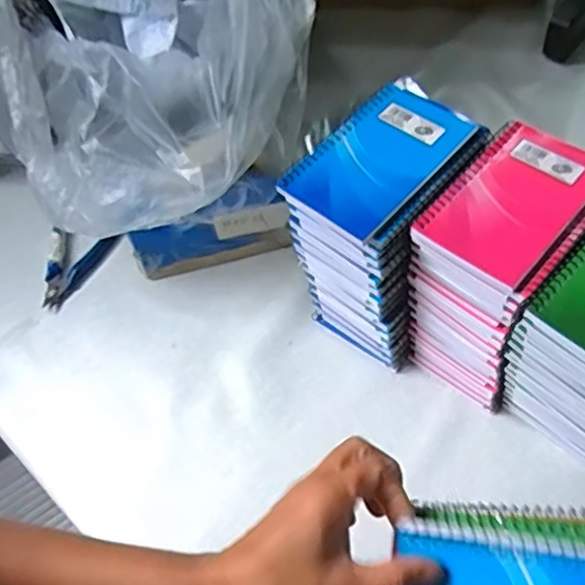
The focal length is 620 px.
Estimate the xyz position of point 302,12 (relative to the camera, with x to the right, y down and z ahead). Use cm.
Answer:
(1.2, -22.9, 55.0)

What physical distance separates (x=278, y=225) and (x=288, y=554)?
0.378 metres

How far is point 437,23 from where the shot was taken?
31.12 inches

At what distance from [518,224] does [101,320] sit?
40.1 centimetres

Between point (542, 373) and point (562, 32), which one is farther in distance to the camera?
point (562, 32)

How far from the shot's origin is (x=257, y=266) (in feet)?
2.100

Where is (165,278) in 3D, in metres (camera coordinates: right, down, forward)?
(-0.123, -0.010, 0.633)

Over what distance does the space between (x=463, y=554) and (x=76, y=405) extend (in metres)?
0.385

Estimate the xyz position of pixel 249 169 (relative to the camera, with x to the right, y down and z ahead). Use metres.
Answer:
(-0.034, -0.101, 0.552)

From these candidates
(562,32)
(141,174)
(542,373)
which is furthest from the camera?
(562,32)

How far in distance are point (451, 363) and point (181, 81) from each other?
31.3 centimetres

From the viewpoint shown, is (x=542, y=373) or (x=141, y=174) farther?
(x=141, y=174)

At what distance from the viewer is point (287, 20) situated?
0.542 metres

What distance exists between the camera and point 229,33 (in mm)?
533

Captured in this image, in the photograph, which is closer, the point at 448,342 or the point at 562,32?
the point at 448,342

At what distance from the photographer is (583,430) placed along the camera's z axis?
419 millimetres

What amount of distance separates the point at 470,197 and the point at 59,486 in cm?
40.4

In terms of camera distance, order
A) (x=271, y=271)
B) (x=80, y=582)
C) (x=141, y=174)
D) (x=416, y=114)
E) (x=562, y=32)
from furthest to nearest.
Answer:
(x=562, y=32) > (x=271, y=271) > (x=141, y=174) > (x=416, y=114) > (x=80, y=582)

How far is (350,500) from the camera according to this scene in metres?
0.320

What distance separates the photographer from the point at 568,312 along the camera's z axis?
14.62 inches

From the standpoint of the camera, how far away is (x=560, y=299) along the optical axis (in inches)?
14.81

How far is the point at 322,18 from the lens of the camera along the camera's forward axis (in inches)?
29.86

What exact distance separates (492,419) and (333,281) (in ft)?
0.596
